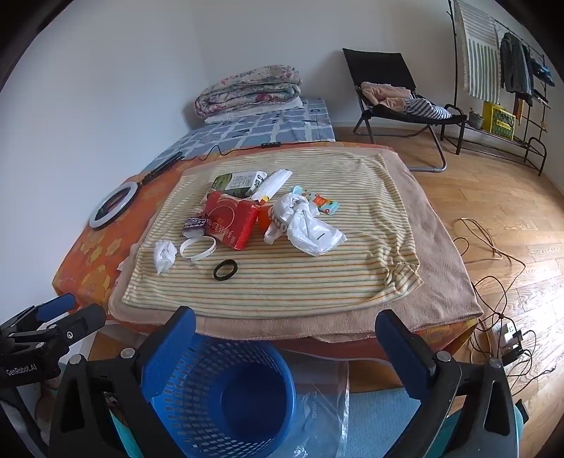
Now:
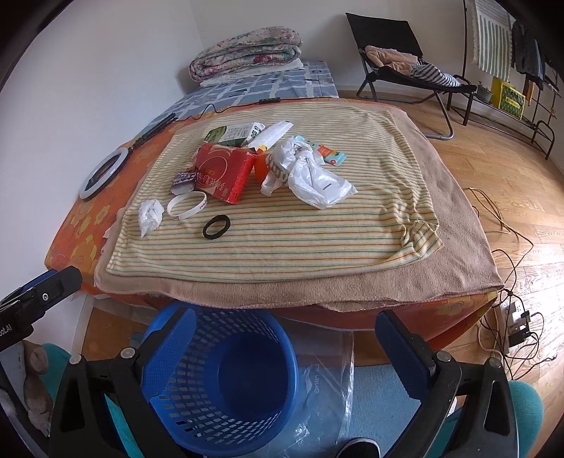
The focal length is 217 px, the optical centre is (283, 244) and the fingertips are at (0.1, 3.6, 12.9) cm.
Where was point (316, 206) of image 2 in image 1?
[311, 254]
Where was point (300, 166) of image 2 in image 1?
[298, 219]
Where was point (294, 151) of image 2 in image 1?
[293, 204]
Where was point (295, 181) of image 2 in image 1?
[293, 233]
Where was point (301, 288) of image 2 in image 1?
[298, 324]
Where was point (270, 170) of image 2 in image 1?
[272, 222]
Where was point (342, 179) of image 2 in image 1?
[334, 229]
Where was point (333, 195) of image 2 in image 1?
[326, 244]
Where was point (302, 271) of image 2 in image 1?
[299, 309]
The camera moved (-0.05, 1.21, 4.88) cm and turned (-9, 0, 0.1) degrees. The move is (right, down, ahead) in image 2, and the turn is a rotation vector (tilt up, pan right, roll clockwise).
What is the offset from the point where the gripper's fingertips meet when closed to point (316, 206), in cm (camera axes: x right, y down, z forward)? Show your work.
In image 1: (311, 254)
Lens distortion: small
Corrected for the turn = (311, 254) rotated by (9, 0, -0.1) degrees = (311, 220)
Parallax in y = 220 - 206 = 14 px
Pixels from centre = 220 - 244 = -24 px
Depth = (focal length * move down - pixels from centre * move ahead) / parallax = (217 * 1.21 - (-24) * 4.88) / 14 = (262.57 - (-117.12)) / 14 = 379.69 / 14 = 27.1 cm
Right of the camera = (x - centre x) * depth / focal length = (316 - 283) * 27.1 / 217 = 4.1 cm
Down from the camera = (y - centre y) * depth / focal length = (206 - 244) * 27.1 / 217 = -4.7 cm
From the fingertips = (right, down, depth) - fingertips = (4.1, -4.7, 27.1) - (0.1, 3.6, 12.9) = (4.0, -8.3, 14.2) cm
Would closing now pinch that exact spot? no
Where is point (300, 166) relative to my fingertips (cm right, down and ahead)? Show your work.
In image 1: (298, 219)
Lens distortion: too large to triangulate
Depth by eye: about 26.7 cm
Right of the camera: about 2.2 cm
Down from the camera: about -10.0 cm
From the fingertips = (right, down, depth) - fingertips = (2.2, -10.0, 26.7) - (0.1, 3.6, 12.9) = (2.1, -13.6, 13.8) cm
Would closing now pinch that exact spot? no
